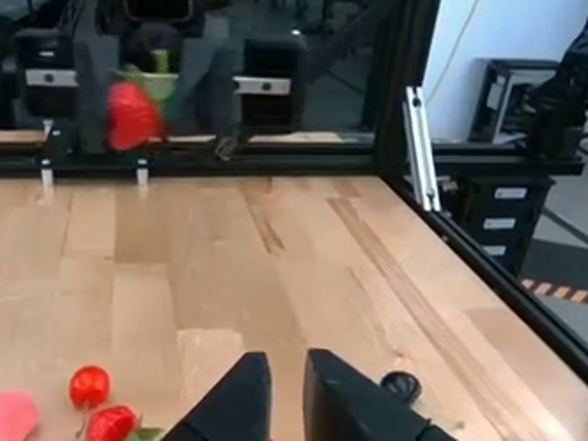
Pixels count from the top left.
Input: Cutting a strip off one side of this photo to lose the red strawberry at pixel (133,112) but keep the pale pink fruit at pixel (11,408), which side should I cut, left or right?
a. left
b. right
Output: b
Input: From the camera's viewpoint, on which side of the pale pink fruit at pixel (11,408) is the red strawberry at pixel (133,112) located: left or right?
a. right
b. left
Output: a
